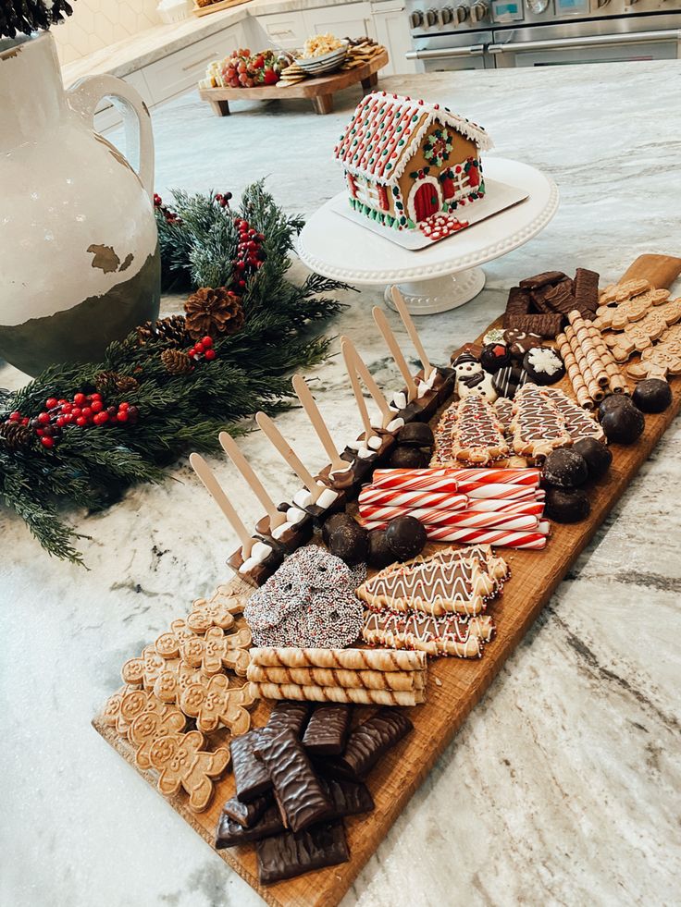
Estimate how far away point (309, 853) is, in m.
0.603
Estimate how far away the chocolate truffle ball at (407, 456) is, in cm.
94.4
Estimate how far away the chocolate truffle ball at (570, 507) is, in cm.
81.1
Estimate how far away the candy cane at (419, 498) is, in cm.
85.7
